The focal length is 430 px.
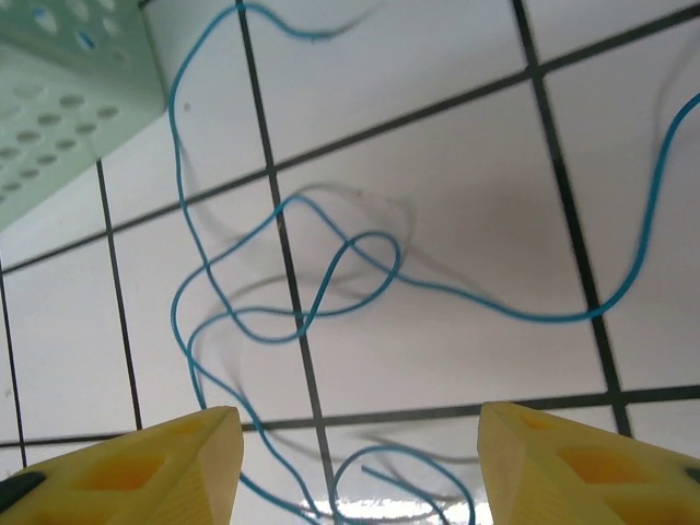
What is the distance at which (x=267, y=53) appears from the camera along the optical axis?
17.3 cm

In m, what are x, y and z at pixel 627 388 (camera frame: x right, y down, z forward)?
(0.079, 0.035, 0.122)

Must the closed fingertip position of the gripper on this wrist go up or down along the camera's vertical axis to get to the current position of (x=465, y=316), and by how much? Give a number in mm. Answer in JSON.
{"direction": "up", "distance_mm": 18}

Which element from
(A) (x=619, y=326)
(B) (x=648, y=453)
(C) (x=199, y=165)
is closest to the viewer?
(B) (x=648, y=453)

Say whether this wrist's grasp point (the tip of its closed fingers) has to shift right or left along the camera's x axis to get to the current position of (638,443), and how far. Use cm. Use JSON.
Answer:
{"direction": "right", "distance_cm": 4.5}

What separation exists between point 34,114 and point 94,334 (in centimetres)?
10.9

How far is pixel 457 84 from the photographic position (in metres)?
0.141

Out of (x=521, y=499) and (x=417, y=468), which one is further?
(x=417, y=468)

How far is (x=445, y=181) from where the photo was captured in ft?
0.470

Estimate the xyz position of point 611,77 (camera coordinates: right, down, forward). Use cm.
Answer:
(7.6, -5.5, 12.3)

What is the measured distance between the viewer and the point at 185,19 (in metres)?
0.191

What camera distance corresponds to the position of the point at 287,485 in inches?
6.70

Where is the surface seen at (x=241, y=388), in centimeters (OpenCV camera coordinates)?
(-4.5, 5.1, 18.0)

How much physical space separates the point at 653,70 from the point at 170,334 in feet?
0.664

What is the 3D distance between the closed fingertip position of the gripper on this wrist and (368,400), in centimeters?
6.4

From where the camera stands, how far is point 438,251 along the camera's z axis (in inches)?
5.70

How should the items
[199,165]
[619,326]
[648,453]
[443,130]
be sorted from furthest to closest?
[199,165] → [443,130] → [619,326] → [648,453]

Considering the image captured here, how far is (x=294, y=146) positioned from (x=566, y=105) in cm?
9.5

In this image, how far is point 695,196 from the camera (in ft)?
0.378

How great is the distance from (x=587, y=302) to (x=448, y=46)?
0.305 ft

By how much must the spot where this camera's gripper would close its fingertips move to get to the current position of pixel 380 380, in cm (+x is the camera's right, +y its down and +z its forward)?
(0.9, 0.6, 6.0)

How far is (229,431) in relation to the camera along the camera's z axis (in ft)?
0.285

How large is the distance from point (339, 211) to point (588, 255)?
0.273 ft

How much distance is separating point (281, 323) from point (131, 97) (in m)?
0.112

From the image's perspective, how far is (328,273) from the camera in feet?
0.531

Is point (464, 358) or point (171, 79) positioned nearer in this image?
point (464, 358)
